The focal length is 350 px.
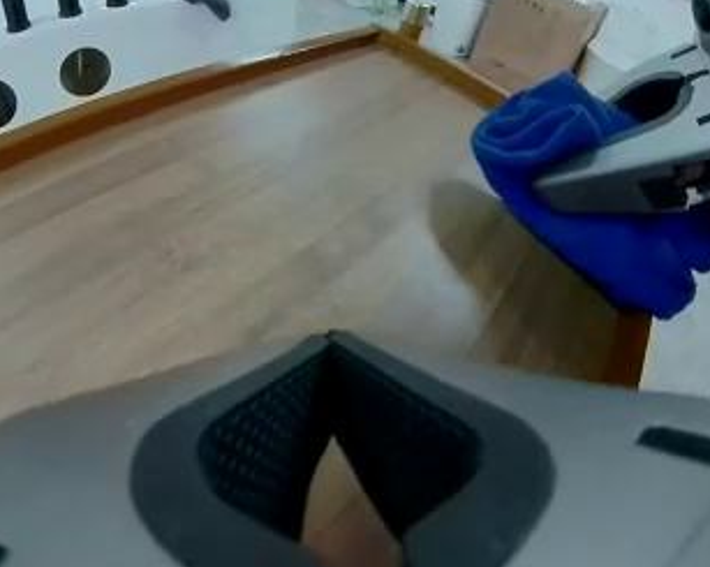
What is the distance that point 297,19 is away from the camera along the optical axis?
2.534 feet

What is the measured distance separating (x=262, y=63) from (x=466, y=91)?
176mm

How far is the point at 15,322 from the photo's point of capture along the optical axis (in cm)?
11.0

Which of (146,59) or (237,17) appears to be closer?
(146,59)

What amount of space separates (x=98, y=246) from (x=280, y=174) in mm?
97

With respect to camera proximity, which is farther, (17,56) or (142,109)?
(17,56)

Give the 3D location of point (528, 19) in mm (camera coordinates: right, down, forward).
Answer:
(1115, -1500, 1606)

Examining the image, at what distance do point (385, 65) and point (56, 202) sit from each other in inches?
10.38

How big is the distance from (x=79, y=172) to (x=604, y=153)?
25.8 centimetres

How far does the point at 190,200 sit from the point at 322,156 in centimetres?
7.9

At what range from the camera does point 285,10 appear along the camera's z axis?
28.22 inches

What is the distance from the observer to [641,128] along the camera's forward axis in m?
0.124

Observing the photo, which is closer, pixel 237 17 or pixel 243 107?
pixel 243 107

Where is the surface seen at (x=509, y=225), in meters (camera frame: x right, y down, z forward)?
(0.092, -0.030, 0.199)

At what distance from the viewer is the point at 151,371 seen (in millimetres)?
122

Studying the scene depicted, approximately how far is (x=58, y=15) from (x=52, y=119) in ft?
1.969

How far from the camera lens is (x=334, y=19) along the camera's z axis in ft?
6.642

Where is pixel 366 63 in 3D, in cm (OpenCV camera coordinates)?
(1.3, -18.2, 25.5)

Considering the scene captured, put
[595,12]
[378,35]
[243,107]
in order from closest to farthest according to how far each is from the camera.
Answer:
[243,107], [378,35], [595,12]

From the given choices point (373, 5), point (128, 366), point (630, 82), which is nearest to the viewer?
point (128, 366)

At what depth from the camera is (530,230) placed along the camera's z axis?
19.6 centimetres

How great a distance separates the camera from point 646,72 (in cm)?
13.6

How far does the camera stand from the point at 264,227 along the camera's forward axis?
16.1 cm
